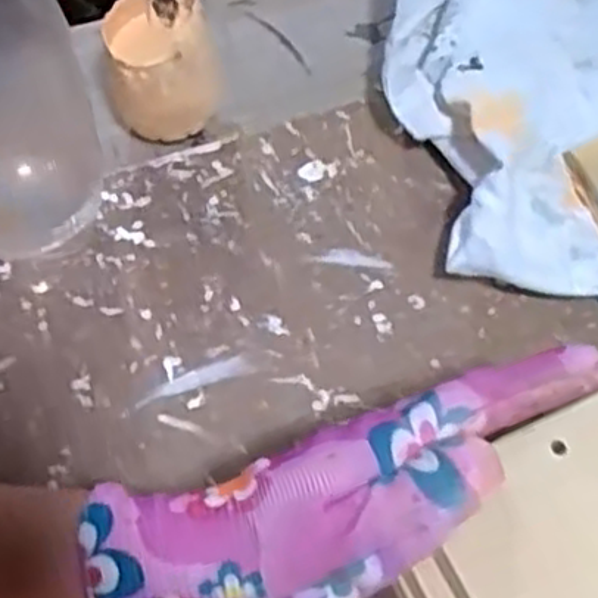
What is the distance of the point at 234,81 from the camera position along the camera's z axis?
0.565m

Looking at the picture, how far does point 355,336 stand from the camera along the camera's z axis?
0.469m

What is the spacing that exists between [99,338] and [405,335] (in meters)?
0.146

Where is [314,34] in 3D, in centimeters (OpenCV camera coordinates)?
(0.9, -15.8, 56.8)

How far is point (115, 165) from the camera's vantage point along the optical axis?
0.508m

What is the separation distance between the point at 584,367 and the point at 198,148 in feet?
0.843

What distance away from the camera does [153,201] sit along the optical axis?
0.501 m

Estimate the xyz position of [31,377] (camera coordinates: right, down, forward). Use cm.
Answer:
(-12.4, 3.6, 45.1)

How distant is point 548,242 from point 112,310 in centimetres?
21.1

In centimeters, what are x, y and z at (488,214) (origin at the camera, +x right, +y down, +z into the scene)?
(8.7, -3.9, 44.7)

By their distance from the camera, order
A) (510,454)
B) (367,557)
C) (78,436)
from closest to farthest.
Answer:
(367,557)
(510,454)
(78,436)

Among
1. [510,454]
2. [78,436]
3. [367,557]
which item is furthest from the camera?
[78,436]

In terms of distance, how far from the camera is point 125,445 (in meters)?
0.441

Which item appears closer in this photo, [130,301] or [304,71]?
[130,301]

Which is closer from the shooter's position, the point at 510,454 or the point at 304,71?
the point at 510,454

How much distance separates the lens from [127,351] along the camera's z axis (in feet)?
1.511

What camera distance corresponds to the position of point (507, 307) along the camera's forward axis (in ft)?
1.571

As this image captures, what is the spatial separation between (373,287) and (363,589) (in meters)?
0.203

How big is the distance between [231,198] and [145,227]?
4.8 cm

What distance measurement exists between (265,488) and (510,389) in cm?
8.8

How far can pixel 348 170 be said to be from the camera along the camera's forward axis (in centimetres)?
51.2

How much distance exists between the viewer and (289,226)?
497mm

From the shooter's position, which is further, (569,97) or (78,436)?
(569,97)
